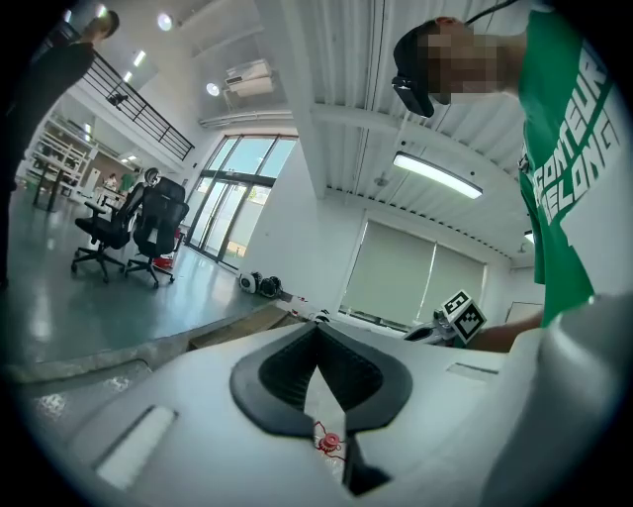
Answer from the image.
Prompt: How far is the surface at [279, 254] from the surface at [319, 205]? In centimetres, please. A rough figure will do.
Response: 145 centimetres

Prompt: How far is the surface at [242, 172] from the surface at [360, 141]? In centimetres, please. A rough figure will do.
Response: 396 centimetres

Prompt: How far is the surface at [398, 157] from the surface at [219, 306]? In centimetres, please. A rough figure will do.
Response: 272 centimetres

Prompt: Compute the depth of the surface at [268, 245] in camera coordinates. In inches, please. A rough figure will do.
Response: 131 inches

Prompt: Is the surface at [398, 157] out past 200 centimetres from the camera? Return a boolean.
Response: False

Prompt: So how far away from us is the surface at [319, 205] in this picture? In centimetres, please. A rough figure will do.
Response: 333 centimetres

